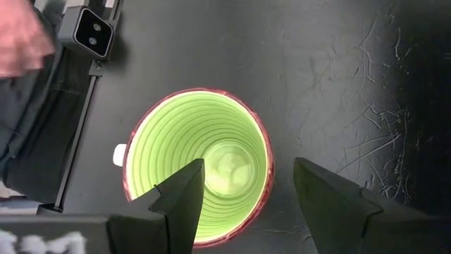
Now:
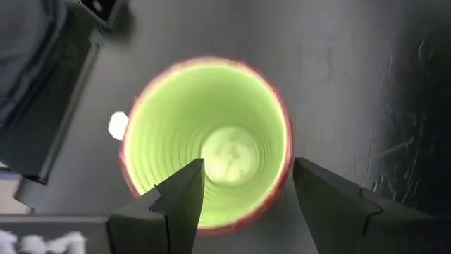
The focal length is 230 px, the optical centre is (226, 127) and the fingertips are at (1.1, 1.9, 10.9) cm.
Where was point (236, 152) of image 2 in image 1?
[233, 164]
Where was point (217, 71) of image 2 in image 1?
[203, 98]
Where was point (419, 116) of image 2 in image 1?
[403, 113]
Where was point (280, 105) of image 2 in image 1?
[258, 122]
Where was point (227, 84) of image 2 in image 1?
[214, 107]
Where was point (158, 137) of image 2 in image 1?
[158, 156]
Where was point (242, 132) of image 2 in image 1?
[236, 146]
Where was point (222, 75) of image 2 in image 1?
[208, 100]
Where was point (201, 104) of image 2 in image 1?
[194, 125]
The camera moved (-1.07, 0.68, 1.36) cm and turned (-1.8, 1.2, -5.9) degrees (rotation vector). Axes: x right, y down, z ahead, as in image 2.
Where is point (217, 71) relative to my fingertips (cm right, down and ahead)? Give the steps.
Match in image 1: (203, 98)
Lens distortion: small
Without the rotation = (203, 98) rotated by (1.8, -1.2, 5.9) degrees = (202, 88)
Disparity in y = 88 − 71 = 17 px
Pixels from centre = 88 − 127 = -39 px
Depth = (focal length × move down − pixels from centre × move ahead) / disparity = (230 × 0.68 − (-39) × 1.36) / 17 = (156.4 − (-53.04)) / 17 = 209.44 / 17 = 12.3 cm
Right of the camera = (x − centre x) × depth / focal length = (217 − 226) × 12.3 / 230 = -0.5 cm
Down from the camera = (y − centre y) × depth / focal length = (71 − 127) × 12.3 / 230 = -3.0 cm
From the fingertips = (right, down, depth) − fingertips = (-0.5, -3.0, 12.3) − (1.1, 1.9, 10.9) = (-1.6, -4.9, 1.4) cm
Would closing now pinch that exact spot? no
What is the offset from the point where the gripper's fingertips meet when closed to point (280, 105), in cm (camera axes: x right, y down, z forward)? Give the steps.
Match in image 1: (258, 122)
Lens distortion: small
Without the rotation = (258, 122) rotated by (1.8, -1.2, 5.9) degrees = (254, 118)
Disparity in x = 254 − 280 = -26 px
Pixels from centre = 254 − 226 = 28 px
Depth = (focal length × move right − pixels from centre × move ahead) / disparity = (230 × (-1.07) − 28 × 1.36) / (-26) = (-246.1 − 38.08) / (-26) = -284.18 / (-26) = 10.9 cm
Right of the camera = (x − centre x) × depth / focal length = (280 − 226) × 10.9 / 230 = 2.6 cm
Down from the camera = (y − centre y) × depth / focal length = (105 − 127) × 10.9 / 230 = -1.0 cm
From the fingertips = (right, down, depth) − fingertips = (2.6, -1.0, 10.9) − (1.1, 1.9, 10.9) = (1.5, -2.9, 0.0) cm
Would closing now pinch that exact spot? no
